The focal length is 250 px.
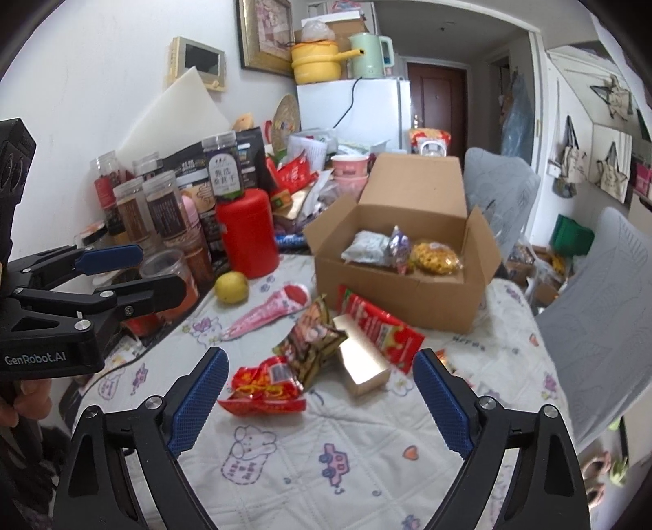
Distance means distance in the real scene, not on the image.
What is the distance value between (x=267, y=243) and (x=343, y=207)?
0.154 meters

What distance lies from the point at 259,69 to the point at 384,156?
0.629m

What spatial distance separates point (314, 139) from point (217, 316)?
1.894 ft

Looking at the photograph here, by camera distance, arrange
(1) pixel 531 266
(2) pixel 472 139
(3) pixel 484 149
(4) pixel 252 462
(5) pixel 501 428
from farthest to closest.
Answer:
(2) pixel 472 139, (3) pixel 484 149, (1) pixel 531 266, (4) pixel 252 462, (5) pixel 501 428

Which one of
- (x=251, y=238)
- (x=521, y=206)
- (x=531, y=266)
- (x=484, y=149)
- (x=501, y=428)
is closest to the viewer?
(x=501, y=428)

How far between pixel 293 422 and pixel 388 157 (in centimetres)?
63.4

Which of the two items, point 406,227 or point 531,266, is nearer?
point 406,227

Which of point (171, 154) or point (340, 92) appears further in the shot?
point (340, 92)

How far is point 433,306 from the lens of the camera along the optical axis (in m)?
0.298

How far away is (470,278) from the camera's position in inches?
13.66

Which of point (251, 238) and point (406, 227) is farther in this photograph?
point (406, 227)

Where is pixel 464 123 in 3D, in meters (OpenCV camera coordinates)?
(2.145, -2.319, 2.772)

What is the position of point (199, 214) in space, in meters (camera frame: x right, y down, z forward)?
(-0.256, -0.134, 0.469)

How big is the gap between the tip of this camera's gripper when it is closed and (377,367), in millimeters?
146

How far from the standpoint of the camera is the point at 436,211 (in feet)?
1.476

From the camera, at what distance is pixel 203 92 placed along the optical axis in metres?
0.487

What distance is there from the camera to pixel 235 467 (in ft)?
0.631

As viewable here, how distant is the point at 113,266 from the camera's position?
0.467ft

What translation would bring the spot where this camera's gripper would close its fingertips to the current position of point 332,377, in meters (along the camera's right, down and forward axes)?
(0.012, 0.079, 0.149)

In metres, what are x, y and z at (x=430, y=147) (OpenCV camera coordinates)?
(0.424, -0.507, 0.811)

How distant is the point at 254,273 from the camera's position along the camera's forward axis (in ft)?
1.507

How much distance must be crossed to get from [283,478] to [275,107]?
1205 millimetres

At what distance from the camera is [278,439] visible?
0.222m

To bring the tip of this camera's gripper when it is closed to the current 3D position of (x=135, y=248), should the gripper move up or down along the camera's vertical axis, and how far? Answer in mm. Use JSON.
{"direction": "up", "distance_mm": 60}

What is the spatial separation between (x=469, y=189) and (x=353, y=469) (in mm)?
945

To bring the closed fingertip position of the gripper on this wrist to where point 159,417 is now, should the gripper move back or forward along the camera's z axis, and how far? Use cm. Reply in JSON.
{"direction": "back", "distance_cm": 6.7}

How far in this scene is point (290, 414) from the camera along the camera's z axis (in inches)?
9.68
